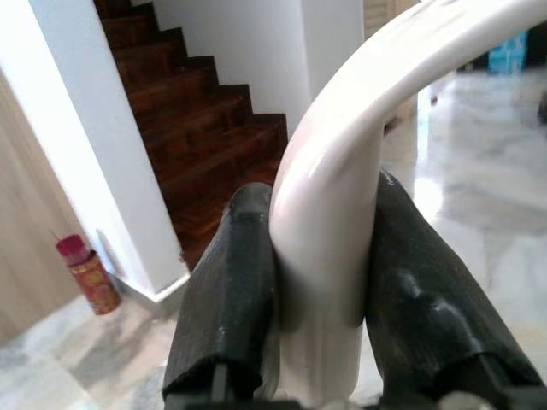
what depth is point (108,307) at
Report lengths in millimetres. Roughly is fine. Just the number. 1208
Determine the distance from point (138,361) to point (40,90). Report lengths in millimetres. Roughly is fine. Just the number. 784
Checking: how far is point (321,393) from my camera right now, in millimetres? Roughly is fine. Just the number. 84
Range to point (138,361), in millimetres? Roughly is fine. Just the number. 992
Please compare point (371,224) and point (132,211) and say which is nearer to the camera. point (371,224)
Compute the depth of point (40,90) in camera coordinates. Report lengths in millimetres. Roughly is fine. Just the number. 882
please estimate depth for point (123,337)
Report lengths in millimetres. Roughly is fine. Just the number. 1087
